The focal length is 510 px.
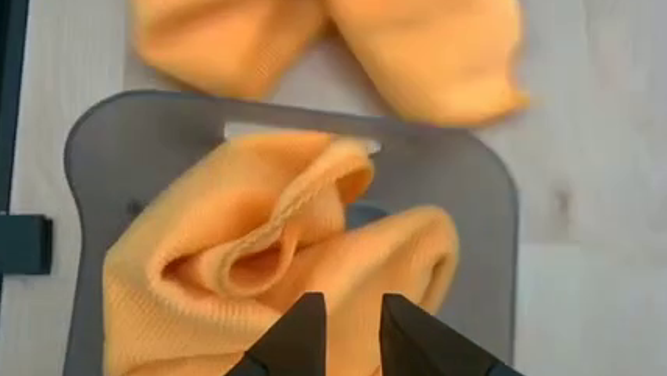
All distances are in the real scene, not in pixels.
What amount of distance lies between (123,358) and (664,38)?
31.2cm

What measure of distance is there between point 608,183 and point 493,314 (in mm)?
93

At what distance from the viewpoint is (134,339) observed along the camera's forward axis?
5.80 inches

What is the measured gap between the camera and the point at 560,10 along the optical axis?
0.28 m

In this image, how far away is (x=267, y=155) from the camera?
0.533 ft

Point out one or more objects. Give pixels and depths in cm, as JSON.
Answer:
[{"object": "dark grey bin", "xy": [477, 189], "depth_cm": 25.2}]

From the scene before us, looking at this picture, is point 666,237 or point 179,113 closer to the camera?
point 179,113

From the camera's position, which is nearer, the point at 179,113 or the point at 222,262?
the point at 222,262

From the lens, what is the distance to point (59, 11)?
23.5 centimetres

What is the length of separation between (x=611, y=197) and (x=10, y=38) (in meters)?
0.30

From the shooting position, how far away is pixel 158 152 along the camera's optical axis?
0.23 meters

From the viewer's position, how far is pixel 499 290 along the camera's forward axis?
243 mm

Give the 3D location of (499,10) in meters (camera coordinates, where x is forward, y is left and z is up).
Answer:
(0.246, -0.077, 0.083)

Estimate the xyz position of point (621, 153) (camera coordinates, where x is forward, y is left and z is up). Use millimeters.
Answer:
(269, -148, 17)

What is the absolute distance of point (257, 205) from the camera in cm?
15.8

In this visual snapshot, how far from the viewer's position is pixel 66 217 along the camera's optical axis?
216 millimetres

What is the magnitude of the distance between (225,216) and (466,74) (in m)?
0.15

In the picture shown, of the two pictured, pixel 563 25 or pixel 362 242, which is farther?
pixel 563 25
